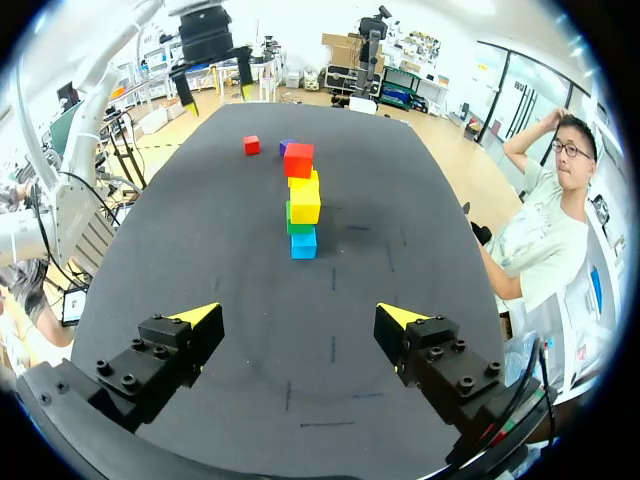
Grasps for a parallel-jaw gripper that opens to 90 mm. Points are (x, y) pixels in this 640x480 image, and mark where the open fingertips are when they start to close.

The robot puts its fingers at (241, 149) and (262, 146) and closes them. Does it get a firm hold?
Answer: Yes

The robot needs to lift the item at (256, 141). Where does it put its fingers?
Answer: [[240, 150], [263, 146]]

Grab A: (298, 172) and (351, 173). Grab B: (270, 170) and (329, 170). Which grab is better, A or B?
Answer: B

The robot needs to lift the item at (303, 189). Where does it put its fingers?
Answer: [[273, 178], [329, 177]]

